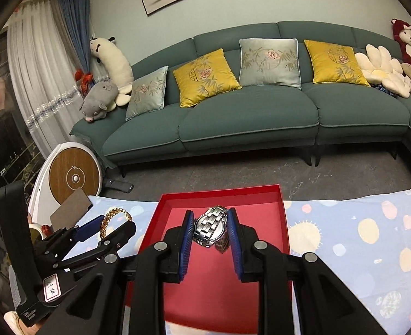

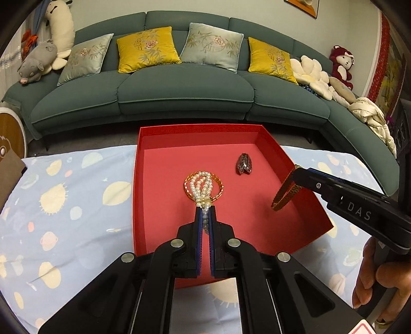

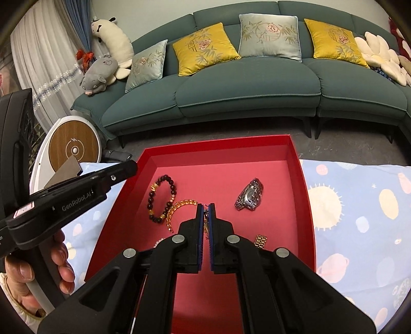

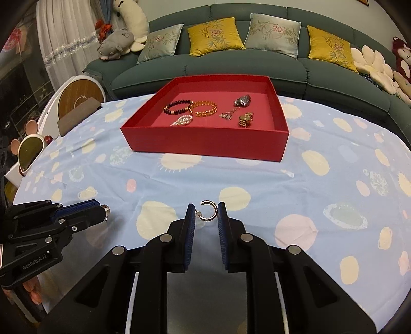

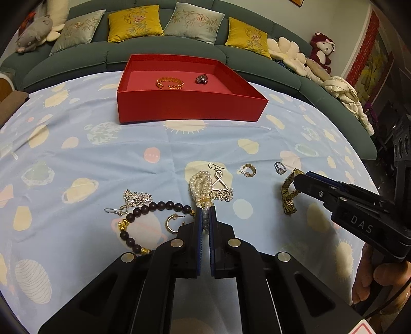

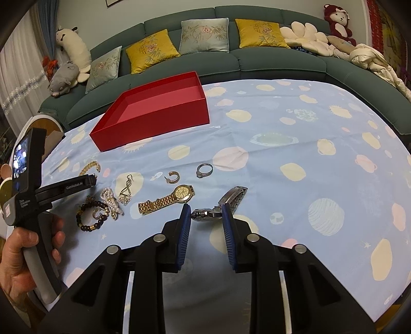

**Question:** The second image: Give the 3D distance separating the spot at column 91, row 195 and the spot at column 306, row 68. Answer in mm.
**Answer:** ~1707mm

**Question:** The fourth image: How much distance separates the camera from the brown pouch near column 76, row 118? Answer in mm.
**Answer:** ~444mm

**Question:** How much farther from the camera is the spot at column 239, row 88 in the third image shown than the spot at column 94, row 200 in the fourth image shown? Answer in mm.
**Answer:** 475mm

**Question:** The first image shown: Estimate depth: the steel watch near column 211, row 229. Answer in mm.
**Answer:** ~116mm

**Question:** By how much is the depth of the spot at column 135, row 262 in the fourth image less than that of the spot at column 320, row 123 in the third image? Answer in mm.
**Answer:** 602mm

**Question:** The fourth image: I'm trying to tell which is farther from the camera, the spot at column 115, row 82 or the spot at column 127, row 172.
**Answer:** the spot at column 115, row 82

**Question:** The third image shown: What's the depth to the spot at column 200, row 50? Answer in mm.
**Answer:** ~834mm

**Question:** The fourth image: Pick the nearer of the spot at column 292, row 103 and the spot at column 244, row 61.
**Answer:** the spot at column 292, row 103

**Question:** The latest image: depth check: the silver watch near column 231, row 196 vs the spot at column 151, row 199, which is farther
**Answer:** the spot at column 151, row 199

